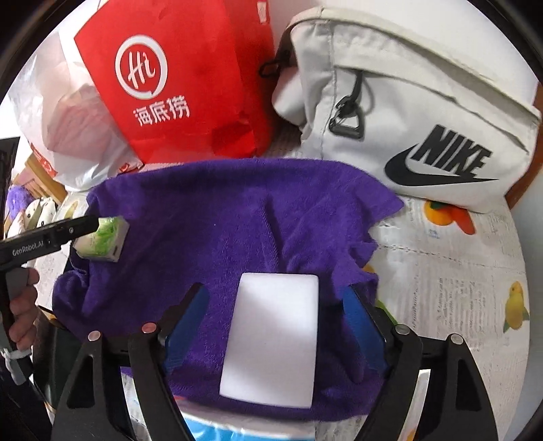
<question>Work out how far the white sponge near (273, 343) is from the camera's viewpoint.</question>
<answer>10.6 cm</answer>
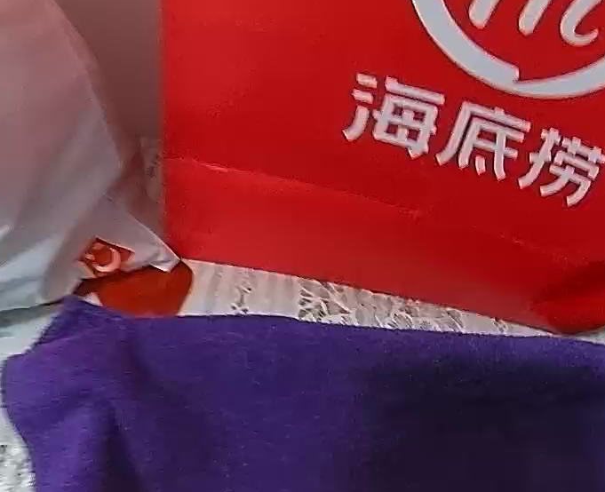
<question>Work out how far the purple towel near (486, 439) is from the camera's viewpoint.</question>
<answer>19.5 cm</answer>
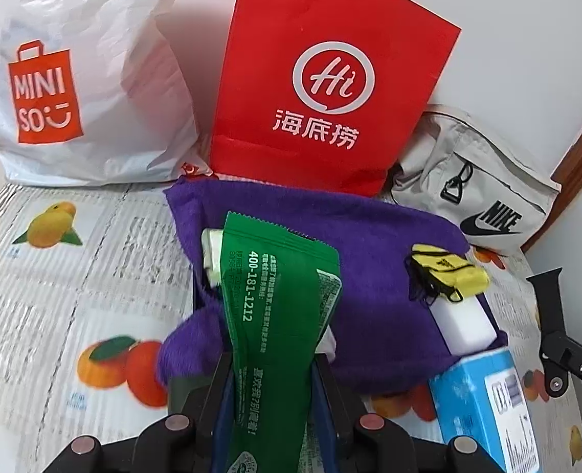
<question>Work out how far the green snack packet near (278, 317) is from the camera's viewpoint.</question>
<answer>11.1 cm</answer>
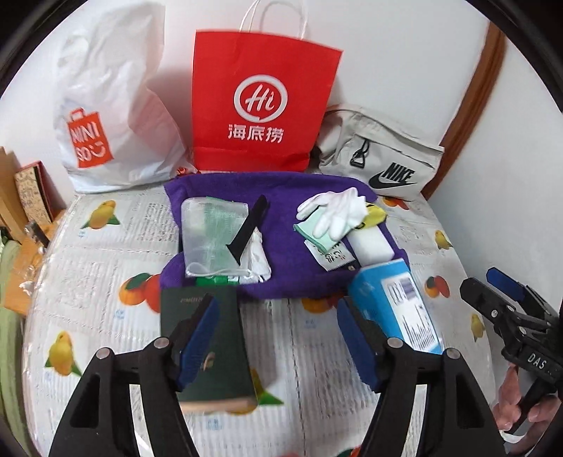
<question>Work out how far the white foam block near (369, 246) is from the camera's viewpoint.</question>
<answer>30.2 cm</answer>
